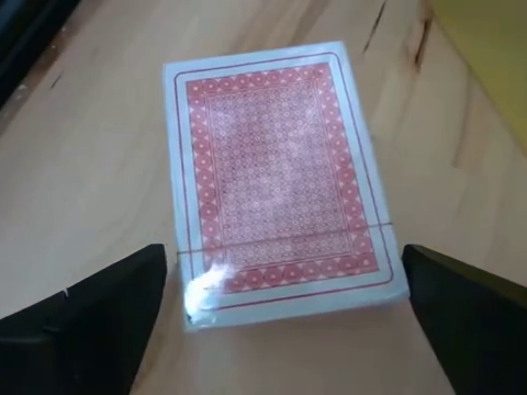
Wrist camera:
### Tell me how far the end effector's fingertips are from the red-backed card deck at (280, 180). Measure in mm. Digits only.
26

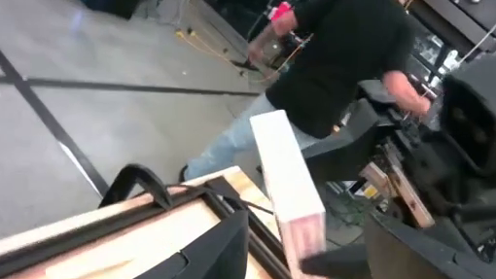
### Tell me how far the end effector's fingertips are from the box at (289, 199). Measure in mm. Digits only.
34

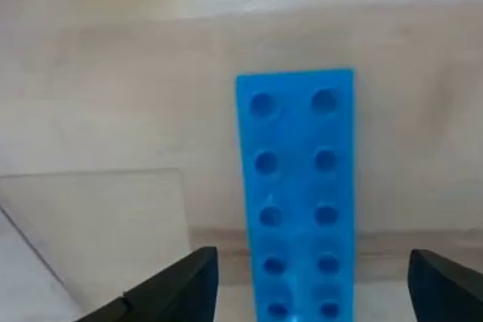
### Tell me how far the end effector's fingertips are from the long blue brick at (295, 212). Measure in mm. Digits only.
18

